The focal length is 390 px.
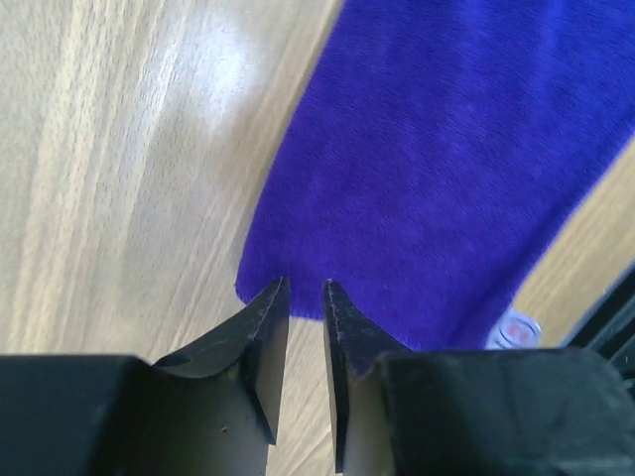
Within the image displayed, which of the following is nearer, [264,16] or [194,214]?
[264,16]

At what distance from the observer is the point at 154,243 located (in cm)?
18.7

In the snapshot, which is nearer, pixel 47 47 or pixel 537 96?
pixel 47 47

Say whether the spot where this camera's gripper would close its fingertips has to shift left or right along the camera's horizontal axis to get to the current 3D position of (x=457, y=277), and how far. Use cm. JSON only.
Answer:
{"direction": "right", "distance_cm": 7.8}

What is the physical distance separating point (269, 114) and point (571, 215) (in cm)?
15.7

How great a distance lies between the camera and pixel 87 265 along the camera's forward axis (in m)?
0.189

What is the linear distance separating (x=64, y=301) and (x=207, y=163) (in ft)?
0.351

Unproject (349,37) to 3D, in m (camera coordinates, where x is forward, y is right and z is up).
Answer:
(0.152, 0.012, 0.081)

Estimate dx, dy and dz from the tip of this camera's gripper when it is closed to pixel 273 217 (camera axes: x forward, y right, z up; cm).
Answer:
(3.4, -1.6, 2.8)

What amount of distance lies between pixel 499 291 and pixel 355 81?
13.0cm

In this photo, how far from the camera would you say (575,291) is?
22.6cm

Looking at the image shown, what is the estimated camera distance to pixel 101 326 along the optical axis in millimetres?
206

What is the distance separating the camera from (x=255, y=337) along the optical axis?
0.091 m

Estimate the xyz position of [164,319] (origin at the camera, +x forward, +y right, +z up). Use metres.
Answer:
(0.208, -0.084, -0.041)

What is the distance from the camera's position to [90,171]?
0.555 ft

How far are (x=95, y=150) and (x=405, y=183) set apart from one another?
0.138 metres

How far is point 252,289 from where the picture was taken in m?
0.197

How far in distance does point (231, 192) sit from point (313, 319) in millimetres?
98

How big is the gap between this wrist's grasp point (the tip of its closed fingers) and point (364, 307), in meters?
0.067

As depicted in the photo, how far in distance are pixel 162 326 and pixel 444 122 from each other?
17.6 centimetres

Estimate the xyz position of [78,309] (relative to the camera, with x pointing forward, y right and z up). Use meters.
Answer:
(0.200, -0.125, -0.034)

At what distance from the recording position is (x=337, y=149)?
0.564ft

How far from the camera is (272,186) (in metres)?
0.177

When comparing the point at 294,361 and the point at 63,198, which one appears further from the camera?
the point at 63,198

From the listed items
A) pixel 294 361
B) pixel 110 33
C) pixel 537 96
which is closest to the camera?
pixel 294 361

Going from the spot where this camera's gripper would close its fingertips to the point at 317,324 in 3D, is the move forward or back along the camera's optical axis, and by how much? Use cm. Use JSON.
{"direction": "back", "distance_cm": 5.3}

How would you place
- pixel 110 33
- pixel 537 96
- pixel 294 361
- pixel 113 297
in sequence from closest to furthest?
1. pixel 294 361
2. pixel 110 33
3. pixel 537 96
4. pixel 113 297
